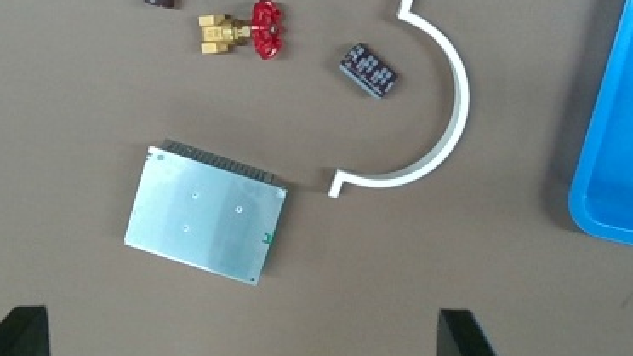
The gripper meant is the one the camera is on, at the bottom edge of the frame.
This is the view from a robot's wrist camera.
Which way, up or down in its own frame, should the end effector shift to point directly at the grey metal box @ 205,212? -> Down
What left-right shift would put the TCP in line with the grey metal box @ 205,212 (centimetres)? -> 6.3 cm left
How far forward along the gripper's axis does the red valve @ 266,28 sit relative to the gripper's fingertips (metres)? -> 0.409 m
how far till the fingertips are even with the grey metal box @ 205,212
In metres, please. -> 0.430 m
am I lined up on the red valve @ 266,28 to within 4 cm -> No
